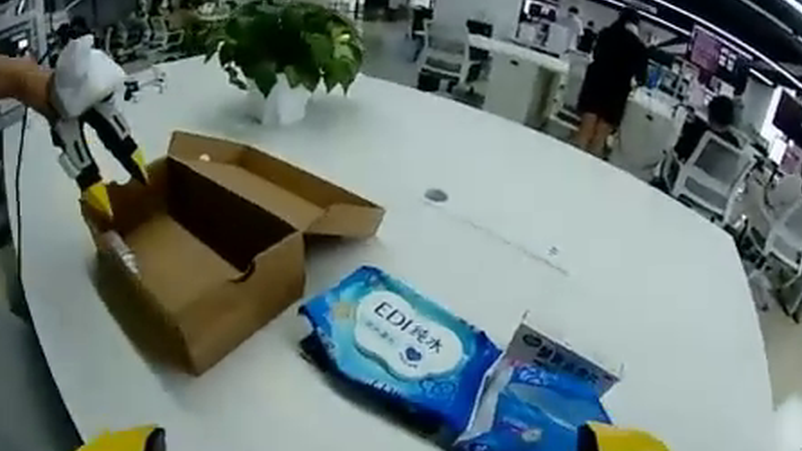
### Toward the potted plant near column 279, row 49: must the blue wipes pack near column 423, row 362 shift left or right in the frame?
left

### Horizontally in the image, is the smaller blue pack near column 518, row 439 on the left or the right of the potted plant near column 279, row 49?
right

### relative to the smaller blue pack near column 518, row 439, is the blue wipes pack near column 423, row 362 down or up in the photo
up

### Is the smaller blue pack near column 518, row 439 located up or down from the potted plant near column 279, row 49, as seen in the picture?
down

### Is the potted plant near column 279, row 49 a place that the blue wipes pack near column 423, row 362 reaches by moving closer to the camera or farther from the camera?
farther

